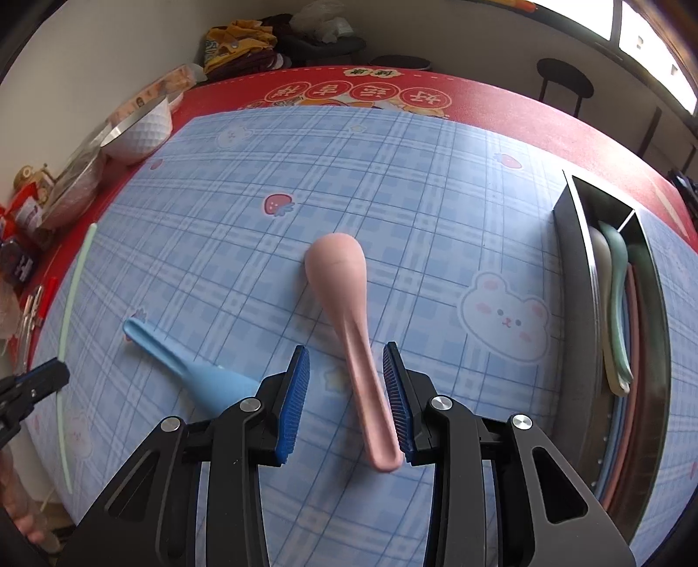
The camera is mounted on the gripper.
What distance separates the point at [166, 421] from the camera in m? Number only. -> 0.063
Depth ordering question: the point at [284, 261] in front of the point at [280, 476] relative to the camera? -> Nope.
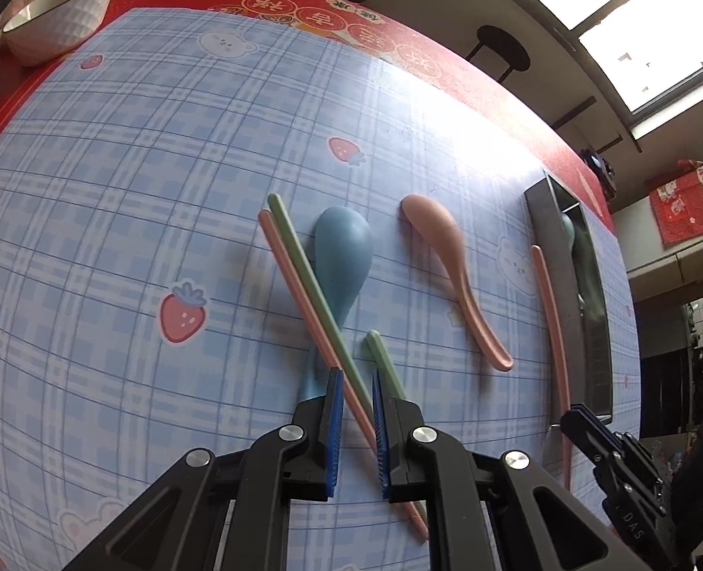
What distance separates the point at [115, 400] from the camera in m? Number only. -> 0.106
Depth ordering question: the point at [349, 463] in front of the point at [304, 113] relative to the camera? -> Yep.
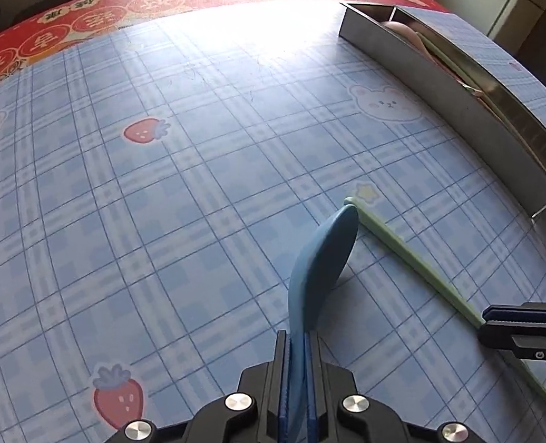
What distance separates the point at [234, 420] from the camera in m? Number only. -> 0.067
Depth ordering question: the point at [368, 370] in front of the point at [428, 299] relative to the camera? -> Yep.
